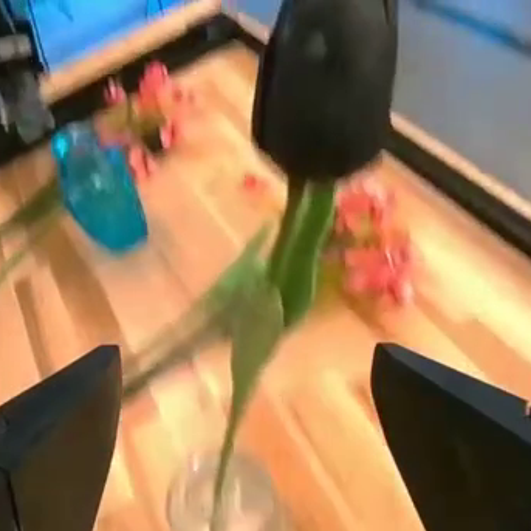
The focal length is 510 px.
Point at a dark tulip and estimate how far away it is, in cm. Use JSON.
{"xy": [328, 59], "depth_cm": 11.2}
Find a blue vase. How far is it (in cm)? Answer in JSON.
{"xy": [98, 188], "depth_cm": 45.4}
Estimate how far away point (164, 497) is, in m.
0.373
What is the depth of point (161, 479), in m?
0.381
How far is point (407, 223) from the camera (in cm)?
45.9
